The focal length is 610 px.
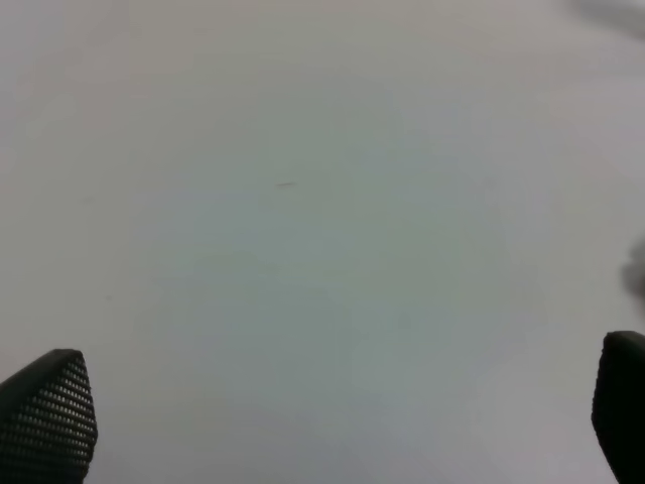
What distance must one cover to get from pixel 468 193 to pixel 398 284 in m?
0.097

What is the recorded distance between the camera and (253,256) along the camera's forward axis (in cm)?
42.1

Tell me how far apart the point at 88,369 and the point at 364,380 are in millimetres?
167

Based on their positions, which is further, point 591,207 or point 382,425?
point 591,207

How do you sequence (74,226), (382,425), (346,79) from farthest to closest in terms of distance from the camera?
(346,79) → (74,226) → (382,425)

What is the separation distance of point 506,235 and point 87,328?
28.8 centimetres

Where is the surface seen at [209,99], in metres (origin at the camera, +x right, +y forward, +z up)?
(-0.094, 0.499, 0.116)

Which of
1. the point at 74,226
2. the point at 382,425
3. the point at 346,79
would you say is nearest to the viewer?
the point at 382,425

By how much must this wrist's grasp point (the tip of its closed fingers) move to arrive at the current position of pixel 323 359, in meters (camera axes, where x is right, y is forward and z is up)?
(-0.005, 0.263, -0.044)

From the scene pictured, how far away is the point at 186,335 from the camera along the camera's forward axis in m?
0.389

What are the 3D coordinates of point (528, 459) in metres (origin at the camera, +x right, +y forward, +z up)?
(0.116, 0.354, -0.123)

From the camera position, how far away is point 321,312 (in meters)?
0.401

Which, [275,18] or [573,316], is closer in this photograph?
[573,316]

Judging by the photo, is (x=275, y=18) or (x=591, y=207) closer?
(x=591, y=207)

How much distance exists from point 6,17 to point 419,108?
0.371m

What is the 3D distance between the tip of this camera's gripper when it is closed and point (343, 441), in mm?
251

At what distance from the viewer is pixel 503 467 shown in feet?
1.151

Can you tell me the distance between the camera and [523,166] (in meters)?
0.472

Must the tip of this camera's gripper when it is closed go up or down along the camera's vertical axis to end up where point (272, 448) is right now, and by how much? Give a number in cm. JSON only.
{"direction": "down", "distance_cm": 8.9}

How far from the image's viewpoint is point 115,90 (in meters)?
0.501

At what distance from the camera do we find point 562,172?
469mm

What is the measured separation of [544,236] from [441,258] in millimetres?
77

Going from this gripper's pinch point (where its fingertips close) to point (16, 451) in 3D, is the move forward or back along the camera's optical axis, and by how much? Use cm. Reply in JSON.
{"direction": "back", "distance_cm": 2.6}

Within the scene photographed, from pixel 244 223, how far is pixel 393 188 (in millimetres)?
114

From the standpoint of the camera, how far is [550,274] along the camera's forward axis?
0.421 m

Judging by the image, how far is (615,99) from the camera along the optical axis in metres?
0.513

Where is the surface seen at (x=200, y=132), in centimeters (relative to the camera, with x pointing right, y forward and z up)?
(-9.8, 48.0, 8.6)
